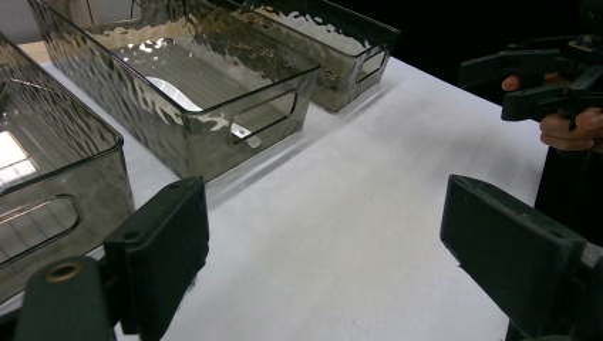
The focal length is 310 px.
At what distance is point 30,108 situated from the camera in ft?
0.926

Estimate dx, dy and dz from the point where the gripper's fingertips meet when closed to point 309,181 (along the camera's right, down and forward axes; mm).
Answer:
(-2, 2, 178)

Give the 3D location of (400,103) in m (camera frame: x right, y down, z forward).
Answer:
(0.143, -0.098, 0.445)

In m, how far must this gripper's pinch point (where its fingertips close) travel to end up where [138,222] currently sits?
0.065

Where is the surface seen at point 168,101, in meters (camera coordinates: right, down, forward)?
(-0.092, -0.048, 0.212)

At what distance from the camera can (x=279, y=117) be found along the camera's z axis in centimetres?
35.2

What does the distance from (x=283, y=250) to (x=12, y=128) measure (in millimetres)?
253

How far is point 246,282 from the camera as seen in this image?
0.686 ft

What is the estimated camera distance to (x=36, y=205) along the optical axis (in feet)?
0.496

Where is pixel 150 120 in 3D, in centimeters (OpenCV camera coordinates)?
(-12.1, -4.1, 24.5)

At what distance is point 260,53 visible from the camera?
13.46 inches

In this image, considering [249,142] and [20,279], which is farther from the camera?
[249,142]

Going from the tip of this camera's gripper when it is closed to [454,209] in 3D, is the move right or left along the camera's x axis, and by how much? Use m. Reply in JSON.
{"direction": "right", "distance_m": 0.036}

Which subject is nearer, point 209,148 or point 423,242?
point 209,148

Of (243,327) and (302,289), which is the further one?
(302,289)

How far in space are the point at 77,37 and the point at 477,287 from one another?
394 millimetres

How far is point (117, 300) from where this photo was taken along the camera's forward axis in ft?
0.198

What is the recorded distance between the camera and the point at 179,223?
0.245 feet

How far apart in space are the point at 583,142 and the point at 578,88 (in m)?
0.083

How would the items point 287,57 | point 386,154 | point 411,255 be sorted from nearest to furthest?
point 411,255, point 287,57, point 386,154

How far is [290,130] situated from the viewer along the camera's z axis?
0.328 m

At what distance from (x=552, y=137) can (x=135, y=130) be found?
39.2 cm

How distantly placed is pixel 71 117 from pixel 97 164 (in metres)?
0.076

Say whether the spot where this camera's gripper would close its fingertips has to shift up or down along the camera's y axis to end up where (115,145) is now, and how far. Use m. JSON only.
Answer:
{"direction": "up", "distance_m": 0.022}

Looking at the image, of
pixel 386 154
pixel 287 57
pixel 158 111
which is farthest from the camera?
pixel 386 154

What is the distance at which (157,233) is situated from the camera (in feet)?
0.211

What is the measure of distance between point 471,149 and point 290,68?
0.825 ft
